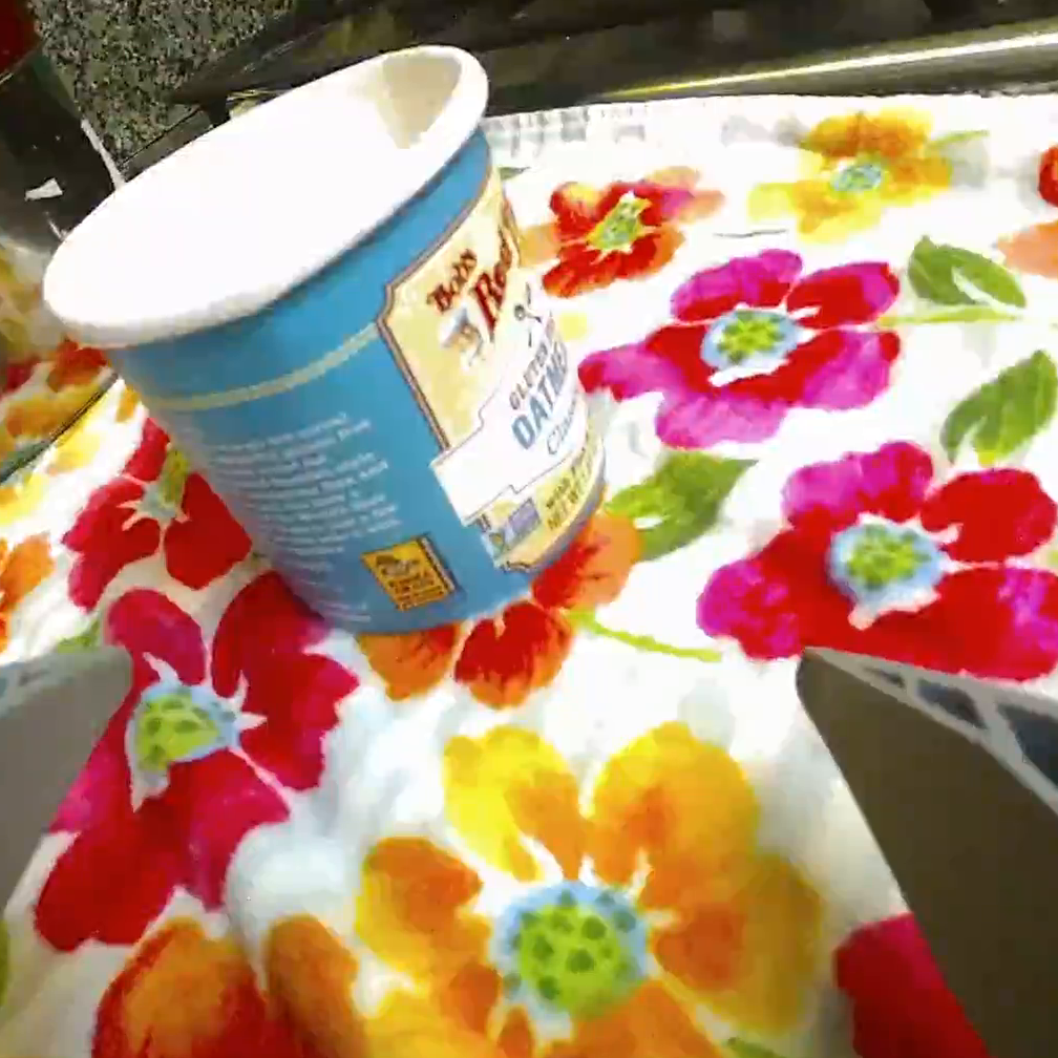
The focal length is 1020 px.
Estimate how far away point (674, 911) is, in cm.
12.8
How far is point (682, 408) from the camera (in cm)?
21.0
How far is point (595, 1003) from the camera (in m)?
0.121
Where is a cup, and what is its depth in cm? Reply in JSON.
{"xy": [307, 287], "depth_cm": 14.4}
